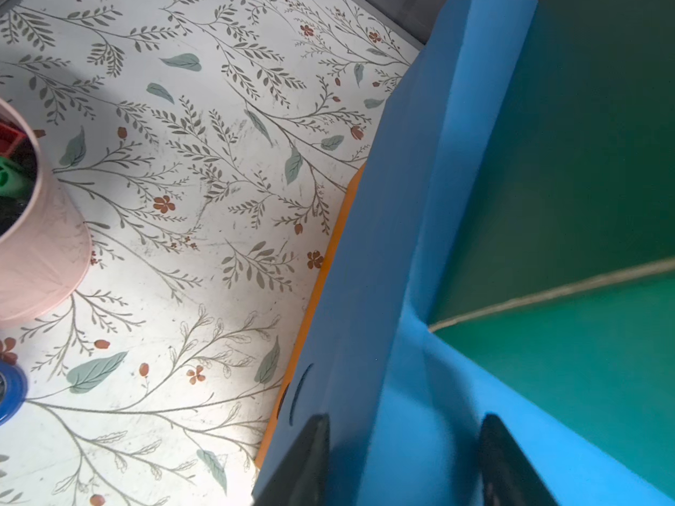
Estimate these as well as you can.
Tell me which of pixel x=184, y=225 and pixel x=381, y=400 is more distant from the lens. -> Pixel x=184, y=225.
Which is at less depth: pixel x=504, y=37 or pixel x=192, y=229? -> Pixel x=504, y=37.
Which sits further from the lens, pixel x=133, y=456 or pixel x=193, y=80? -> Pixel x=193, y=80.
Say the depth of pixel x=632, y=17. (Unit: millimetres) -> 71 mm.
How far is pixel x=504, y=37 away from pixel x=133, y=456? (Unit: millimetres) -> 314 mm.
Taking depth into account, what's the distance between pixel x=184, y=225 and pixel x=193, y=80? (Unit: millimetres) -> 133 mm.
